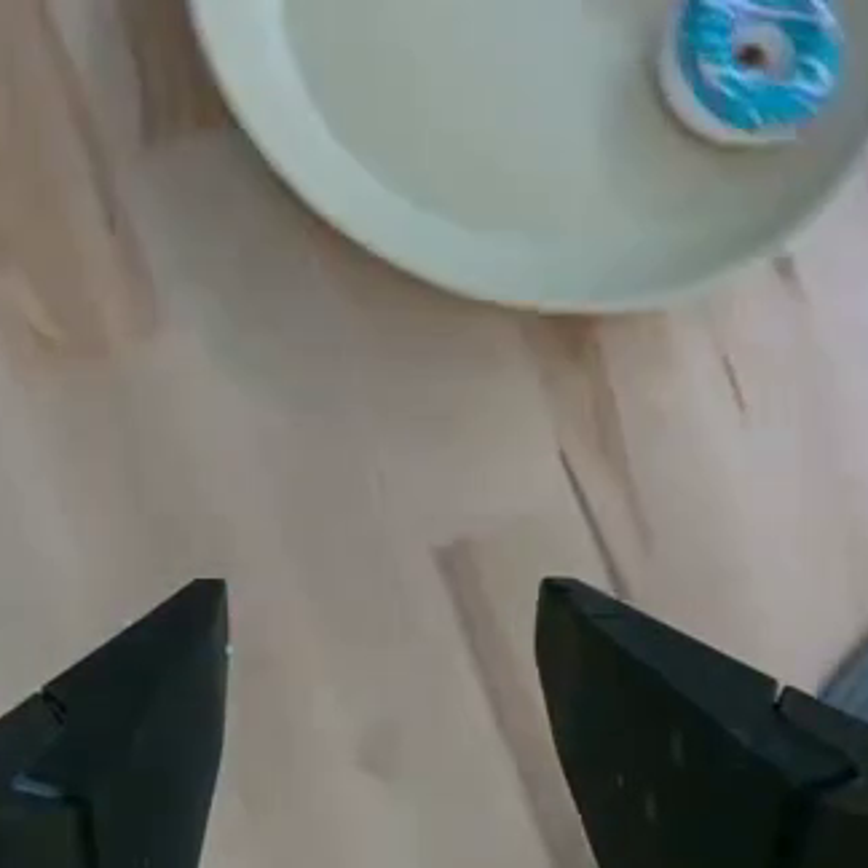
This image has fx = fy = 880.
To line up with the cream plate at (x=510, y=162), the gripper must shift right.
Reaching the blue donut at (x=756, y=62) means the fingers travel eleven centimetres right, eight centimetres up and seventeen centimetres forward.
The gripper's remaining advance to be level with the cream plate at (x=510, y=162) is sixteen centimetres.
